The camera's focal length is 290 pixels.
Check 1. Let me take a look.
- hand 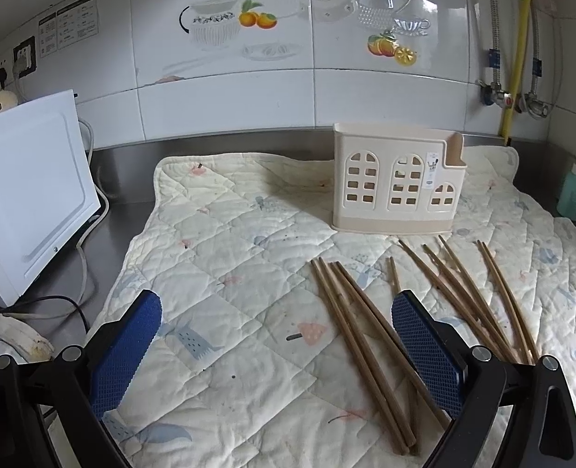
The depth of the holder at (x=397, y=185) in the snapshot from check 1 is 36 cm.
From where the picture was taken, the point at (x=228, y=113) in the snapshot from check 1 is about 47 cm away.
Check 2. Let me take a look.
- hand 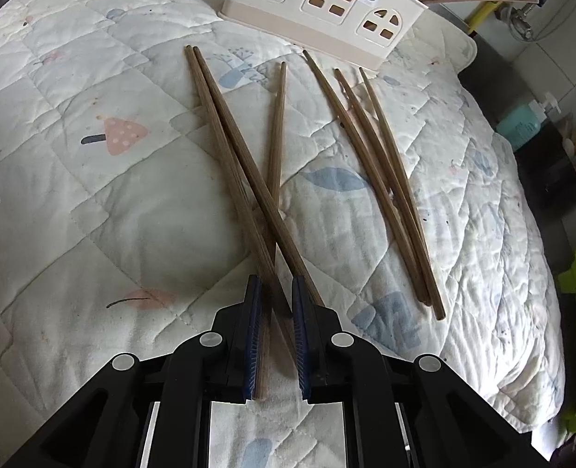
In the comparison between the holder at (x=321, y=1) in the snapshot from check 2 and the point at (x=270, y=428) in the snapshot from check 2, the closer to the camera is the point at (x=270, y=428) in the snapshot from check 2.
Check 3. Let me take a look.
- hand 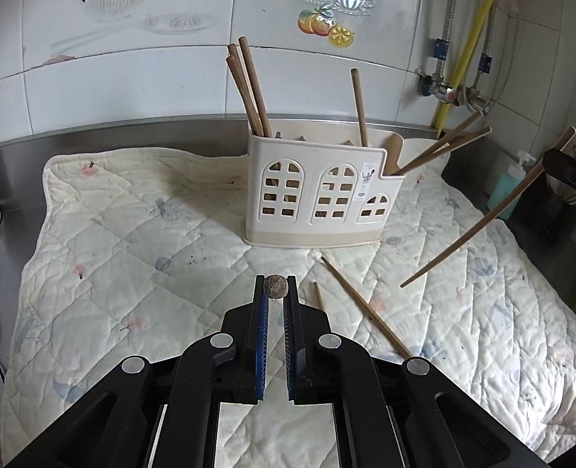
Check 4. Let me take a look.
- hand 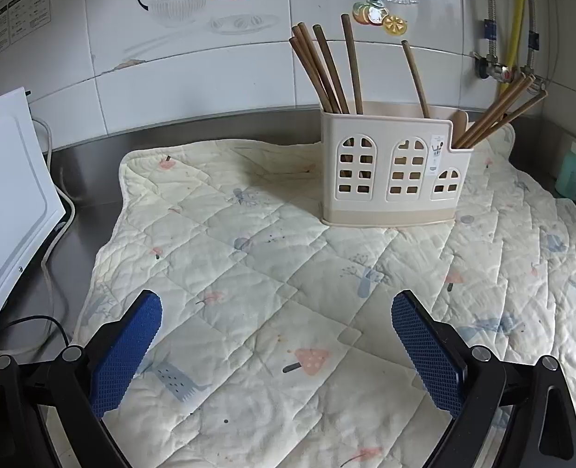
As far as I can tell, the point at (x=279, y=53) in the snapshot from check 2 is 22 cm from the camera.
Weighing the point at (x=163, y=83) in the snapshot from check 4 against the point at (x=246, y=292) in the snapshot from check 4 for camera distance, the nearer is the point at (x=246, y=292) in the snapshot from check 4.
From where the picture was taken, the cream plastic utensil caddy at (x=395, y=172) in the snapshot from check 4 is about 30 cm away.
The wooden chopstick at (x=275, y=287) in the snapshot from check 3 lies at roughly 12 cm from the camera.
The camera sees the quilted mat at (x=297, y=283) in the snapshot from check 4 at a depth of 28 cm.
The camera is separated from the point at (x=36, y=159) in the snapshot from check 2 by 11 cm.
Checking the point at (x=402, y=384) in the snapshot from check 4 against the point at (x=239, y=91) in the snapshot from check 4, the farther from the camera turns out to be the point at (x=239, y=91) in the snapshot from check 4.
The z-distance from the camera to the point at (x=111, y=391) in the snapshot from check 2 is 5 cm.
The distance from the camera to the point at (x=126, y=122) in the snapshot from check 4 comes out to 40 cm.
